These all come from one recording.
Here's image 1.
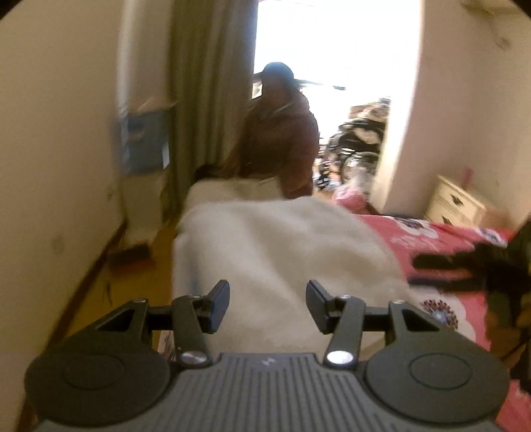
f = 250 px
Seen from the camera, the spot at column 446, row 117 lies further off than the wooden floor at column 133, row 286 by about thirty-seven centimetres.
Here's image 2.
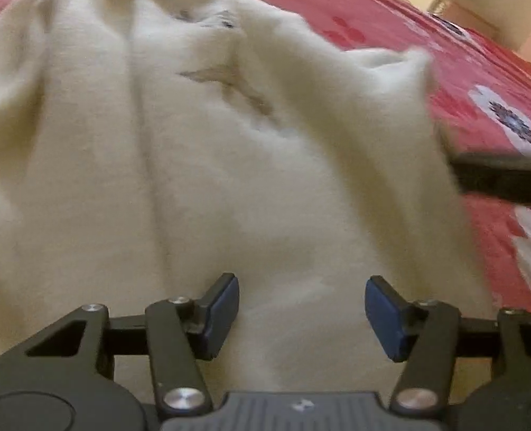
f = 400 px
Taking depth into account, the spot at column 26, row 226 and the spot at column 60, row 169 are three centimetres apart.
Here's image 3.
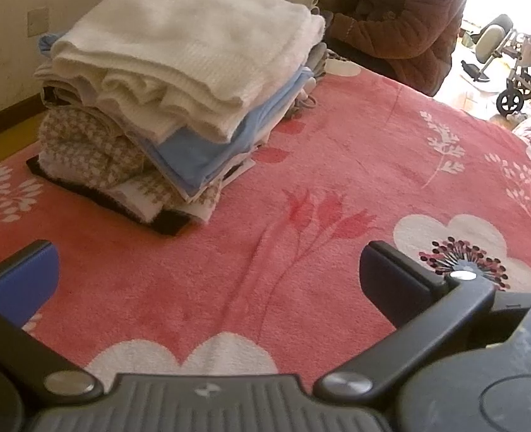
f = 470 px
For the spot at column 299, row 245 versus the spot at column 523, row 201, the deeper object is the spot at column 523, row 201.
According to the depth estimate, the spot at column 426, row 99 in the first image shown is one hundred twenty-eight centimetres from the camera.
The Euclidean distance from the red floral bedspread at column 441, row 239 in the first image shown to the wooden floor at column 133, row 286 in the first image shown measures one hundred twenty-eight centimetres.
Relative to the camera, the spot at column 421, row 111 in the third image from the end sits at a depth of one hundred thirty-three centimetres.
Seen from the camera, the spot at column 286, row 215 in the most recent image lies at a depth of sixty-three centimetres.
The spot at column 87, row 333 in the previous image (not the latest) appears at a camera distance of eight centimetres.
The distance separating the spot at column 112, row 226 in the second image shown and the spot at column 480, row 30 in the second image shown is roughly one hundred fifty-four centimetres.
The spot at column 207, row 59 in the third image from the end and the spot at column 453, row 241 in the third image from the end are one hundred fifty-eight centimetres apart.
